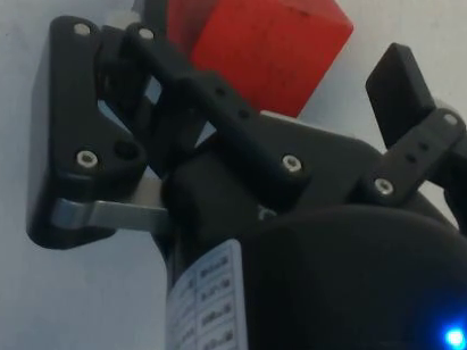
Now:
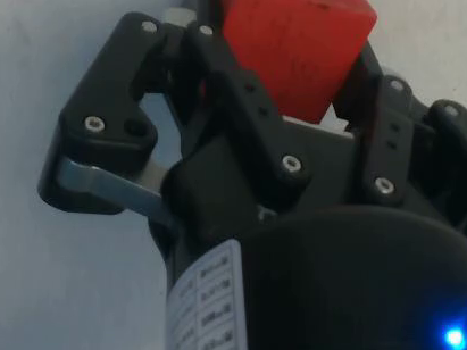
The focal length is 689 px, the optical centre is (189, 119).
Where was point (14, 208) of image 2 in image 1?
[12, 211]
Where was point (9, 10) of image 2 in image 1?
[8, 16]
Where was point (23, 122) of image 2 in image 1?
[21, 126]
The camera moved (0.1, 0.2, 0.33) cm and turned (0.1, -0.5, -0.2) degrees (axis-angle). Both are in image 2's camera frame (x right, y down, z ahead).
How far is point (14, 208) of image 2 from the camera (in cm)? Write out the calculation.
In image 1: (12, 211)
Lens distortion: small
With the camera's turn undone = (12, 211) rotated by (-0.1, 0.5, 0.2) degrees = (18, 211)
Shift in x = 18 - 14 = 4 px, too small to triangulate
Depth by eye ≈ 31.4 cm
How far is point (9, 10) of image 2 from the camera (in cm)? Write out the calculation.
In image 1: (8, 16)
Lens distortion: small
With the camera's turn undone = (8, 16) rotated by (-0.1, 0.5, 0.2) degrees = (15, 17)
Shift in y = 17 - 10 = 7 px, too small to triangulate
Depth by eye ≈ 25.6 cm
